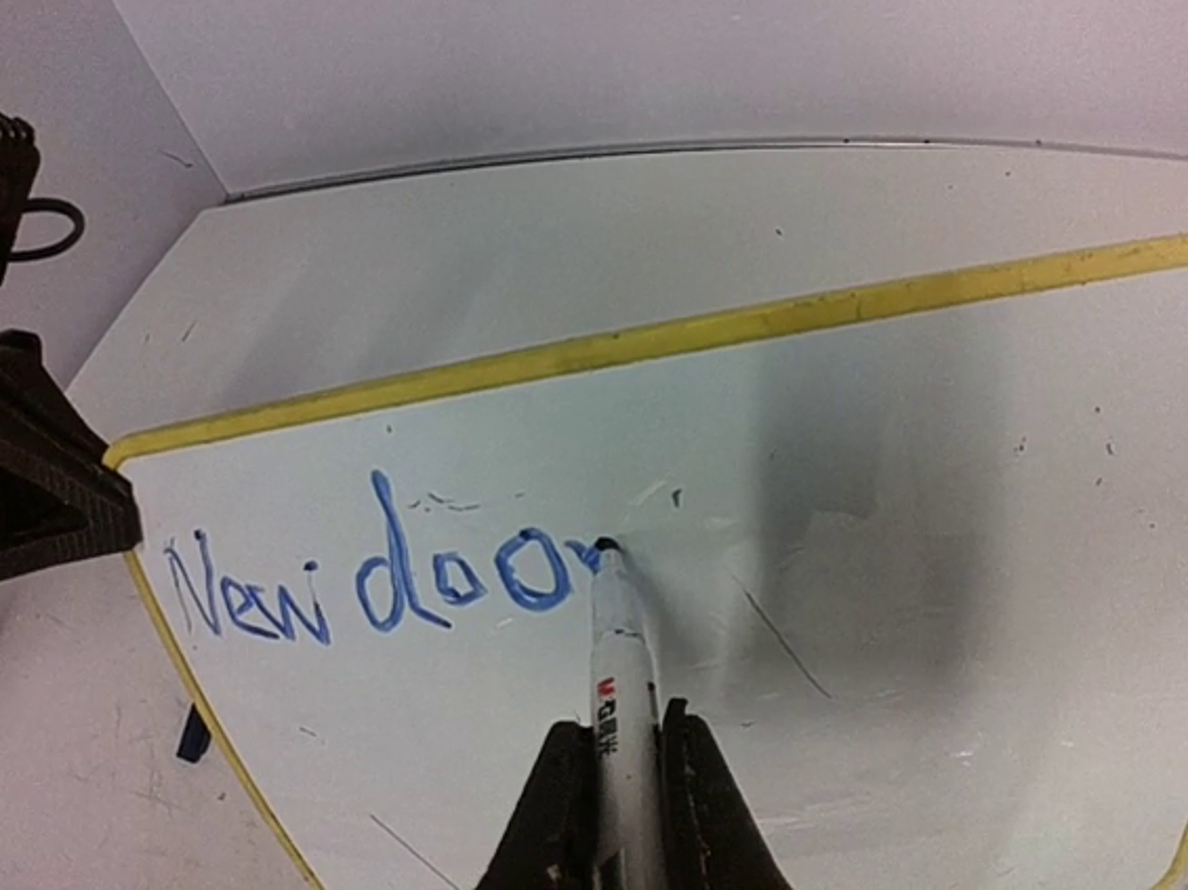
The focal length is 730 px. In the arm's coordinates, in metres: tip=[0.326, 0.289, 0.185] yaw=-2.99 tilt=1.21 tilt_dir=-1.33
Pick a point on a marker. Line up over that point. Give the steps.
Marker: pixel (619, 649)
Spot straight below the gripper: (754, 859)
Offset right in the picture ~ -0.004 m
Offset up in the picture ~ 0.019 m
Picture right, in the arm's axes = (cos(yaw), sin(yaw)) = (cos(-2.99), sin(-2.99)) = (-0.989, -0.151)
Picture up, in the arm's axes = (-sin(yaw), cos(yaw)) = (0.151, -0.989)
Move = offset right * picture right + offset up * picture up = -0.004 * (-0.989, -0.151) + 0.019 * (0.151, -0.989) = (0.007, -0.018) m
New position = tip + move = (0.326, 0.289) + (0.007, -0.018) = (0.333, 0.271) m
Length of the move = sqrt(0.007**2 + (-0.018)**2) = 0.019 m
Lined up already (within 0.02 m)? 0.019 < 0.02, so yes
